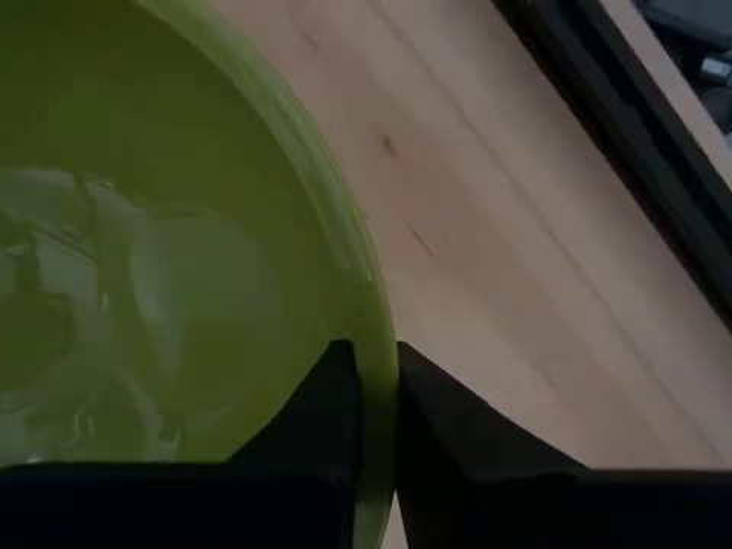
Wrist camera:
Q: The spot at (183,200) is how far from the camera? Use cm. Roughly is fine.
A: 14 centimetres.
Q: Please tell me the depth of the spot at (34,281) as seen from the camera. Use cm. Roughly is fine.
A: Roughly 15 centimetres from the viewpoint.
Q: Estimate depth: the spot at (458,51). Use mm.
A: Close to 203 millimetres.
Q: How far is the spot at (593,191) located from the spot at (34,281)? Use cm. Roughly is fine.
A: About 21 centimetres, straight-line.
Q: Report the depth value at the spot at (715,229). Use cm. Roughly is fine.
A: It's about 20 centimetres away.
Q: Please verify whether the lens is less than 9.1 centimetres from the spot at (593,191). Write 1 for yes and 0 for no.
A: 0
